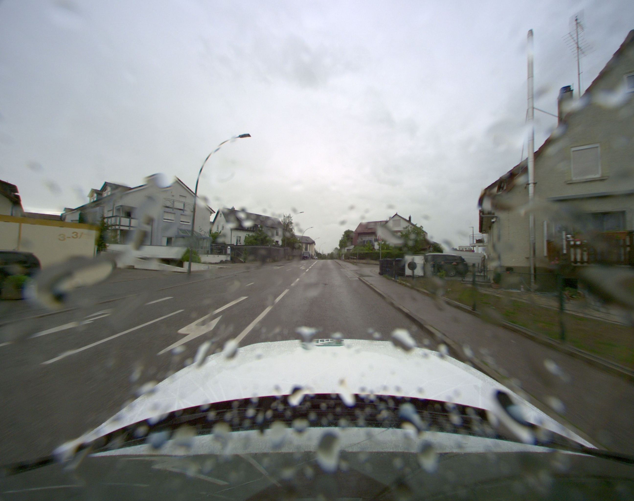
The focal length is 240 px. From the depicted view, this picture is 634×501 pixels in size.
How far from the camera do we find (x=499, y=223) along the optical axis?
1090cm

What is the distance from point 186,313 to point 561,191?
570 inches

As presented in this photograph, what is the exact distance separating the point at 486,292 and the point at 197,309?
1019cm

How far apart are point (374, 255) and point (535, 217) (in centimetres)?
2798

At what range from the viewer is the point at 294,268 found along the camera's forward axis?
2303 centimetres

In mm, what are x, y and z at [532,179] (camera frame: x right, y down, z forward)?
(8966, -2916, 10065)

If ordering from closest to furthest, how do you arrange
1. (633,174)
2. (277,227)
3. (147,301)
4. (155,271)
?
(147,301) → (633,174) → (155,271) → (277,227)

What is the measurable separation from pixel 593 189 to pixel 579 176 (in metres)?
0.69

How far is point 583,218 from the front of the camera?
9.59 m

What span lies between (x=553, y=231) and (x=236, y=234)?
48.8 metres

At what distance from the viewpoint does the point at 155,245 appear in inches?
1063

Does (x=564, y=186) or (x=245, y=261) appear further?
(x=245, y=261)

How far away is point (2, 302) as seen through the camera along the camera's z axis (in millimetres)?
7016

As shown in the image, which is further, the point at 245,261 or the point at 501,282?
the point at 245,261

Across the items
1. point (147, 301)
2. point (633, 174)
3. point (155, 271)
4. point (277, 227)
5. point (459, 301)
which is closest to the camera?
point (459, 301)

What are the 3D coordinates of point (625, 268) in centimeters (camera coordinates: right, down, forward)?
(932, 60, 727)

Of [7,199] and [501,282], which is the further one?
[7,199]

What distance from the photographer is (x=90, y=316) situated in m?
6.09

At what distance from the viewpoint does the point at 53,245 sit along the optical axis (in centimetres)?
1369

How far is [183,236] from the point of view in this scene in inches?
1093

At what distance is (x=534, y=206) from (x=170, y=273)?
20246mm

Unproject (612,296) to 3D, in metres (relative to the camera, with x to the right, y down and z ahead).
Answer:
(7.62, 1.22, 6.20)

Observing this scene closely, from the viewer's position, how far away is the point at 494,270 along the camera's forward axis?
10.6 m
